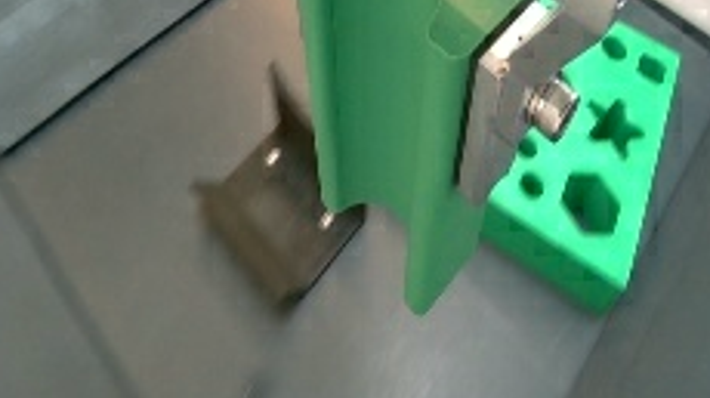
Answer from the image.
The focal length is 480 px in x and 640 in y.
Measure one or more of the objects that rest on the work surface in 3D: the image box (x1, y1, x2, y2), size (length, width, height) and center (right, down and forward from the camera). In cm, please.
1. dark metal bracket: [194, 65, 364, 305], [12.6, 11.2, 3.7], [-6.9, -0.1, 44.7] cm

